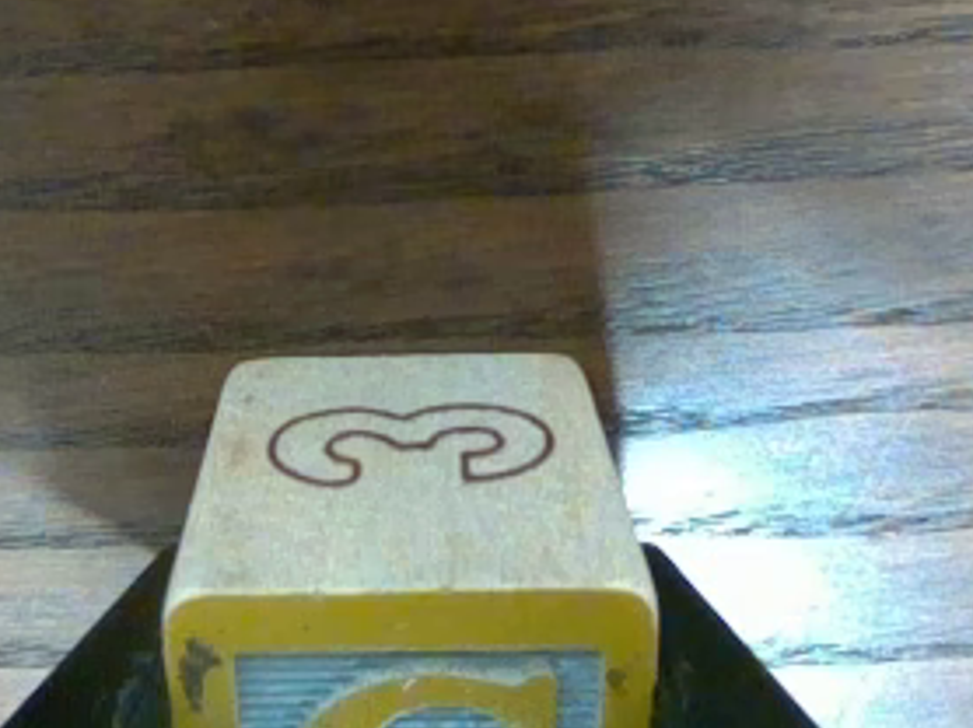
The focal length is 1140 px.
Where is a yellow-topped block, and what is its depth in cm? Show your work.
Pixel: (407, 607)
Endpoints: (169, 596), (652, 596)
Span in pixels = 652 - 169 = 483 px
Actual span ≈ 2.9 cm
Distance = focal length × actual span / span in pixels = 1140 × 2.9 / 483 = 6.8 cm
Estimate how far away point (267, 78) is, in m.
0.086
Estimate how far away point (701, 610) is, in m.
0.081
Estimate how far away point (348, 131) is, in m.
0.087
